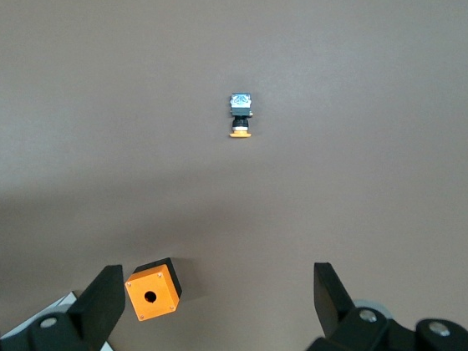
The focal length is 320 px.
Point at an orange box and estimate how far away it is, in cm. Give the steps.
Position in the image: (153, 290)
Opposite edges: (146, 266), (161, 315)
Apparent span = √((161 - 146)² + (315 - 266)²) = 51 px
Actual span ≈ 9.0 cm
Distance = focal length · actual span / apparent span = 320 · 9.0 / 51 = 56.5 cm
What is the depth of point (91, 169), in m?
0.618
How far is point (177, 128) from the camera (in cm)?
60.6
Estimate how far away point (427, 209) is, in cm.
60.9
